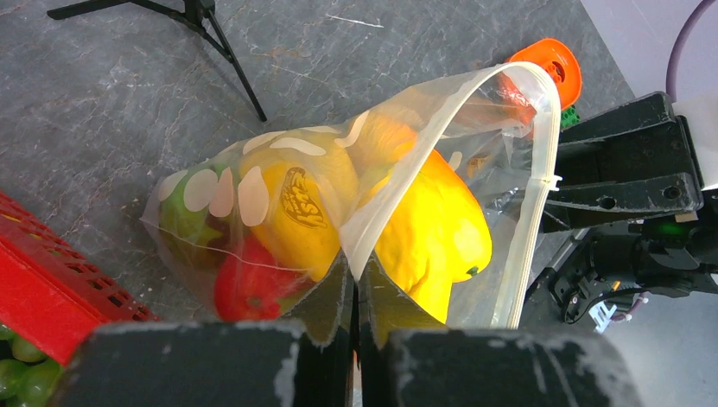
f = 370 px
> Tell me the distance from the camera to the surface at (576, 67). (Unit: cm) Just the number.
50.9
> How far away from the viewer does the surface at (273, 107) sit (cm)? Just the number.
37.3
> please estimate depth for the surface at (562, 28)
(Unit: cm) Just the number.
55.4
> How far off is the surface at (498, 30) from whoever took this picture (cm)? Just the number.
50.2
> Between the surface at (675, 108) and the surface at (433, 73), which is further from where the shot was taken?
surface at (433, 73)
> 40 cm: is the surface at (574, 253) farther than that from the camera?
Yes.
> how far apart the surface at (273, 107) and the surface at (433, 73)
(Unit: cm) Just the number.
20.2
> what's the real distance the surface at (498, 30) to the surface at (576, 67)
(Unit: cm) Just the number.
12.0
